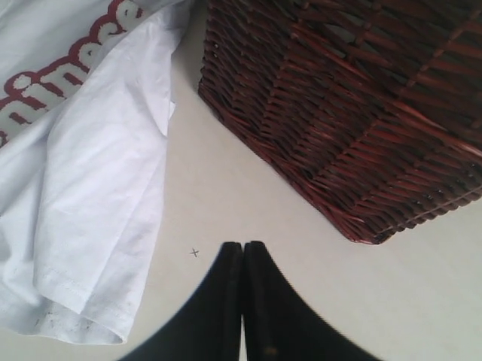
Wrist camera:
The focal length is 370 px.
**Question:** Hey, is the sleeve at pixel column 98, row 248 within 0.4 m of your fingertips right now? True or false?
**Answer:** True.

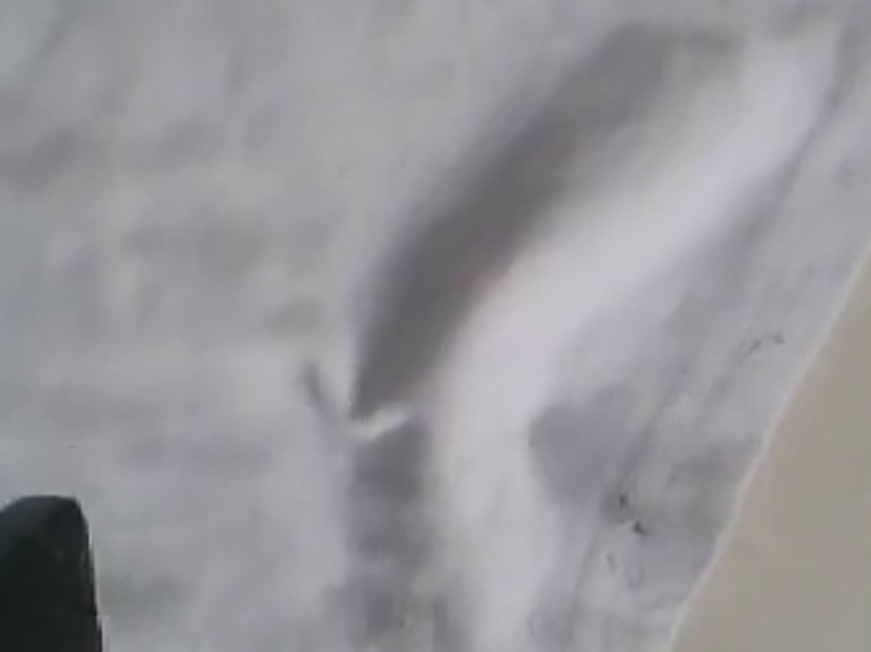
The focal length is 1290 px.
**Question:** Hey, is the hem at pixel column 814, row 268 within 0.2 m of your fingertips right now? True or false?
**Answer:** True.

